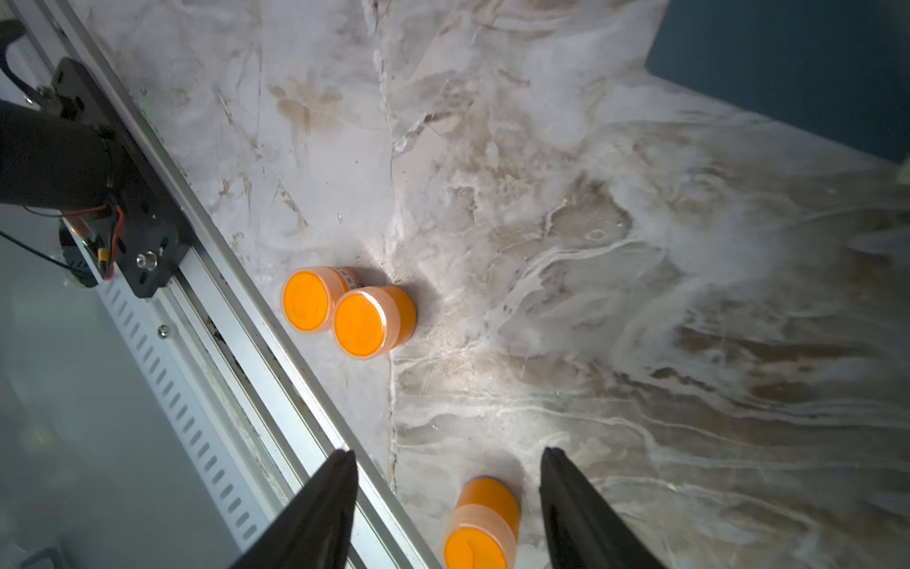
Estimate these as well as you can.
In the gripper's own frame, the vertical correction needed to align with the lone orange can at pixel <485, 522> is 0.068 metres down.
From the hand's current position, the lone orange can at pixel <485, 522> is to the right.
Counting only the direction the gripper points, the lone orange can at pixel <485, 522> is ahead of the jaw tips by 0.022 metres.
